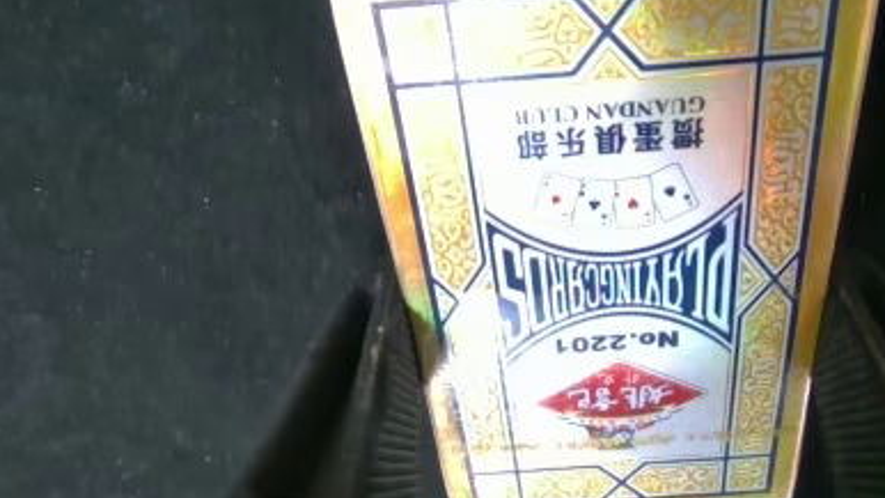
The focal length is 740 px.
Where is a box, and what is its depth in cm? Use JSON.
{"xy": [604, 56], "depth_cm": 8.8}
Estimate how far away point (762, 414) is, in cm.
12.3
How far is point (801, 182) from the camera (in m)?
0.098
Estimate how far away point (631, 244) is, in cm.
10.3
